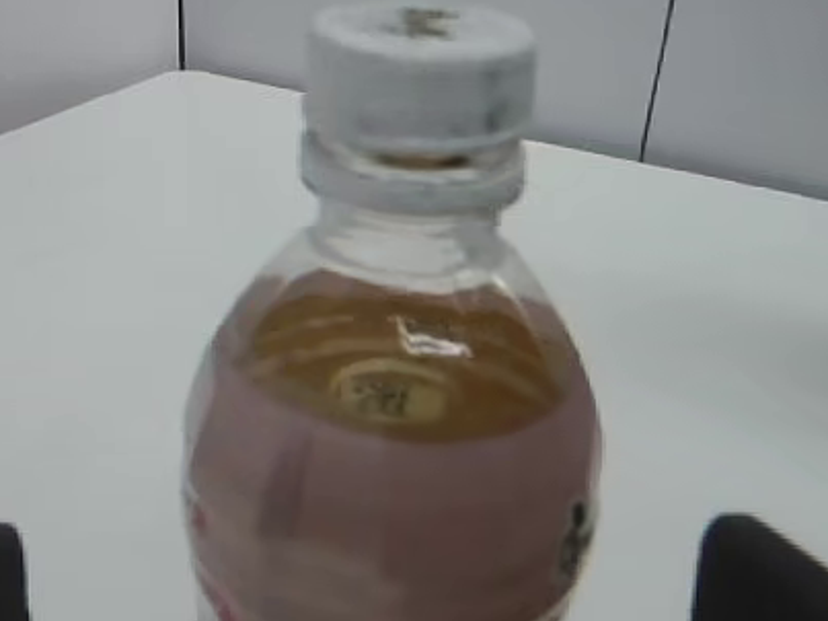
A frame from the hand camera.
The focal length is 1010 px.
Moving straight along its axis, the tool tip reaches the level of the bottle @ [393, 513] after 0.8 centimeters.
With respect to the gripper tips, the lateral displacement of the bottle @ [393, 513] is 0.4 centimeters to the right.
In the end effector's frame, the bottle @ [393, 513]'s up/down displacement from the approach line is 0.5 centimeters up.
